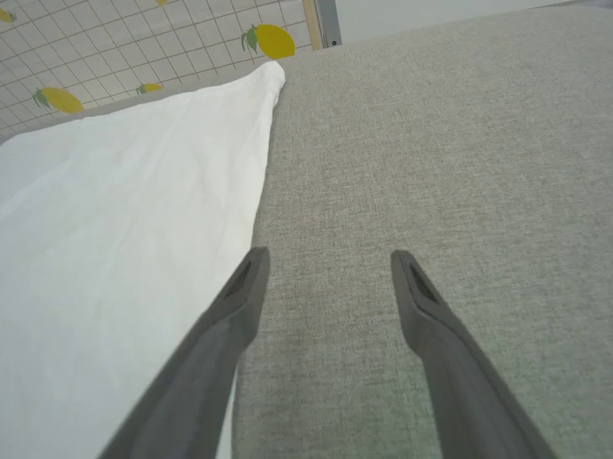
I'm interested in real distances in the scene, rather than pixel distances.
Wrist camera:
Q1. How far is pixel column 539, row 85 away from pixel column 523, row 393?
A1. Just about 0.184 metres.

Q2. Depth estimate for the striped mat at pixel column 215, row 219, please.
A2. I don't see the striped mat anywhere in the frame.

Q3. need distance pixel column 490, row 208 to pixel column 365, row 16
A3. Just about 0.924 metres.

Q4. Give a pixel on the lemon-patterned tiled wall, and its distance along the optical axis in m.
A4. column 69, row 51, 0.748 metres

